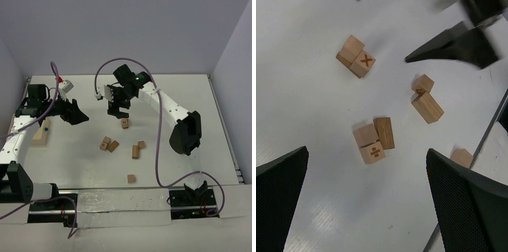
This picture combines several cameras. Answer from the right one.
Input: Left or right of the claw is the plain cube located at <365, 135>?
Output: left
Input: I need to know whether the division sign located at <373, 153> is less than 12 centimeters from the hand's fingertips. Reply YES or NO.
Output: NO
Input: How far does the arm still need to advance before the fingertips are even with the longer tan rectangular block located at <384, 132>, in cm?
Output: about 15.3 centimeters
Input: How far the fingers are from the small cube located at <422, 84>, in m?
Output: about 0.309 meters
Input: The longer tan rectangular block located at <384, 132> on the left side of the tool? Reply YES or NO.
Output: NO
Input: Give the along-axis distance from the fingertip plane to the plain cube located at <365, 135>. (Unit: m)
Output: about 0.130 meters
